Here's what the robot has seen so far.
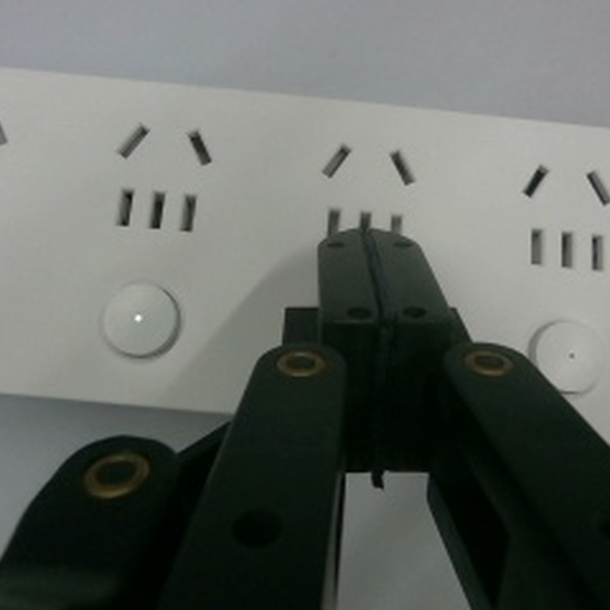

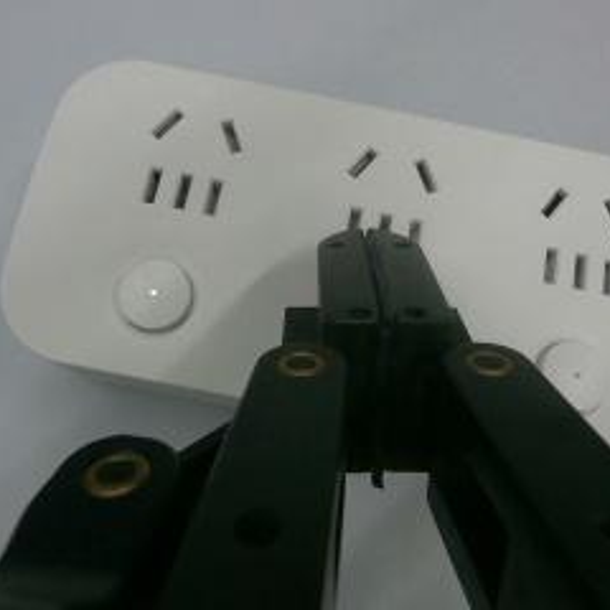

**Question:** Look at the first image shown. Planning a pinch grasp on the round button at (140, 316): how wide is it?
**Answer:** 0.6 inches

